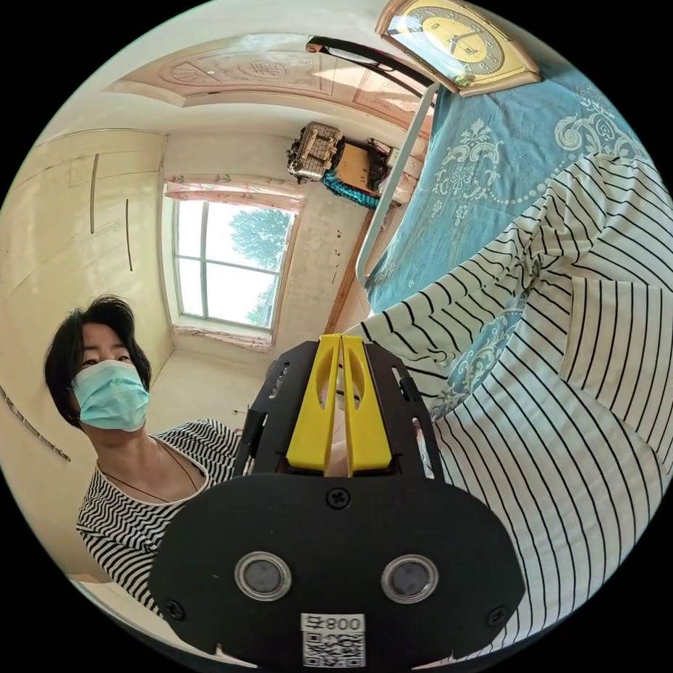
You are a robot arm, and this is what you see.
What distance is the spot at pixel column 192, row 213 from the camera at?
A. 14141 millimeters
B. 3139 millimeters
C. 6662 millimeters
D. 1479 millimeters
B

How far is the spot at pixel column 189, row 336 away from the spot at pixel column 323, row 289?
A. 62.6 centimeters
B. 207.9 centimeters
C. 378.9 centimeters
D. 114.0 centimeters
C

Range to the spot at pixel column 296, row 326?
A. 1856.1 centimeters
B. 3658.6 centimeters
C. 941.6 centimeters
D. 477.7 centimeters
D

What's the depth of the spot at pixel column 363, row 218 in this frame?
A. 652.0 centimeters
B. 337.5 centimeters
B

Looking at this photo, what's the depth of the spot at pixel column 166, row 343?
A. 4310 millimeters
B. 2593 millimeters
A

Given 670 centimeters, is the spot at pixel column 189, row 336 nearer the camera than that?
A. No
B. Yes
B

